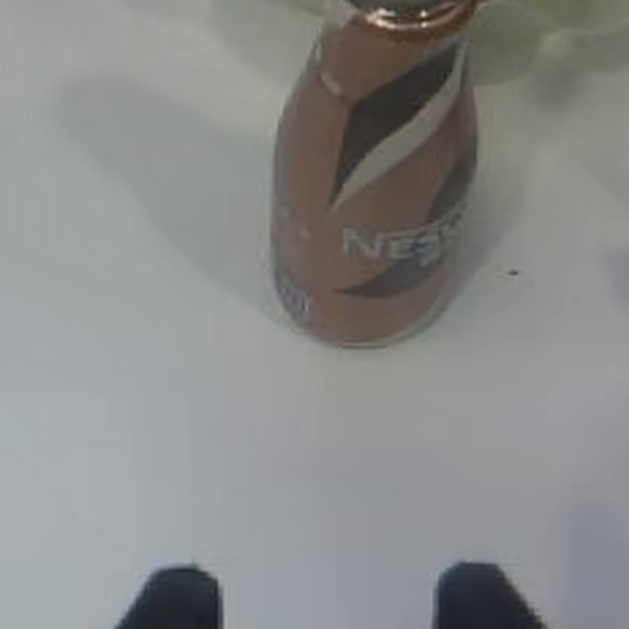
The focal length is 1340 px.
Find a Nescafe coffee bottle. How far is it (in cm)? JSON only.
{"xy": [374, 142], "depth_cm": 34.5}
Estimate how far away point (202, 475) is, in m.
0.401
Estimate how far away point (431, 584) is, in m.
0.386
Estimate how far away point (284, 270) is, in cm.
41.0
